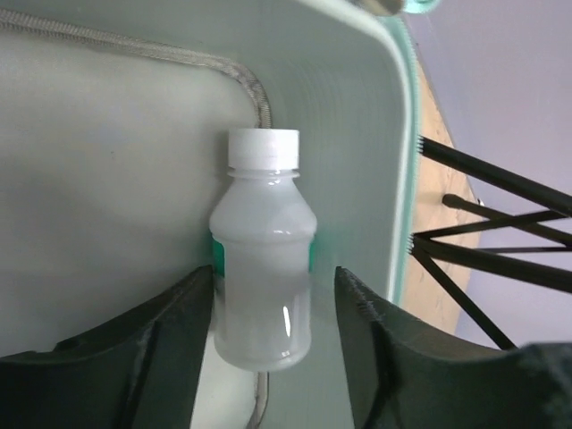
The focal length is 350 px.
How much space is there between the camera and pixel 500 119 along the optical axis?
16.79 inches

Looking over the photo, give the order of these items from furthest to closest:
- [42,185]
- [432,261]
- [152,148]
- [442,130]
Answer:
[442,130] > [432,261] > [152,148] > [42,185]

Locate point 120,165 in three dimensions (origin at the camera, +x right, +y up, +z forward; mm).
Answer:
(-61, 18, 122)

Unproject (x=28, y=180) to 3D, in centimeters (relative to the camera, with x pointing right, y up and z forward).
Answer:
(-7.8, 1.1, 10.2)

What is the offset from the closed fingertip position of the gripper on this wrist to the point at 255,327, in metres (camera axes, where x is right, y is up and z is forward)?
(-0.007, -0.020, -0.009)

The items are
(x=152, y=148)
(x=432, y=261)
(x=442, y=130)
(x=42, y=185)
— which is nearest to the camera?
(x=42, y=185)

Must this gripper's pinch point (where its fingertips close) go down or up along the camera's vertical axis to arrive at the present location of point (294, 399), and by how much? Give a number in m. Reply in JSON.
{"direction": "down", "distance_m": 0.077}

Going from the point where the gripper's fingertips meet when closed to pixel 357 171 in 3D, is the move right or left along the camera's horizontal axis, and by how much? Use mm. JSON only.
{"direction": "right", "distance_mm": 35}

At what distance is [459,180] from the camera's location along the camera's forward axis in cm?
52.0

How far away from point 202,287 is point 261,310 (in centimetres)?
2.6

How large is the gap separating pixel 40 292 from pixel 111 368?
68 millimetres

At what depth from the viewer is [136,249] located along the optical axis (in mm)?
133

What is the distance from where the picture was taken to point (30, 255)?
0.349 feet

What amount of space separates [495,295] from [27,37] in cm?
82.5

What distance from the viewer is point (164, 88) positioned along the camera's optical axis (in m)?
0.129

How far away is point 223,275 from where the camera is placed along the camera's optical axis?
139mm

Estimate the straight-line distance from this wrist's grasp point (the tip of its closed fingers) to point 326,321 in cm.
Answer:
4.1

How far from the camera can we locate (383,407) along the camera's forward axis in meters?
0.074

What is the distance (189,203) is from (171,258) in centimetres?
2.5

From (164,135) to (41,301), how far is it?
2.76 inches

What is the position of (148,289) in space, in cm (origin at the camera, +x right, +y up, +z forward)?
(-5.8, -2.9, 14.1)

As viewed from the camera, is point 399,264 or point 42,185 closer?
point 42,185

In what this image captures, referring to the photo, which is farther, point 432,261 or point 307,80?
point 432,261

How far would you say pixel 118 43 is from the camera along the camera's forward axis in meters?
0.111

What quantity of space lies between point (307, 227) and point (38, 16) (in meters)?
0.106

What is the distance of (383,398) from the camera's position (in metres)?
0.074
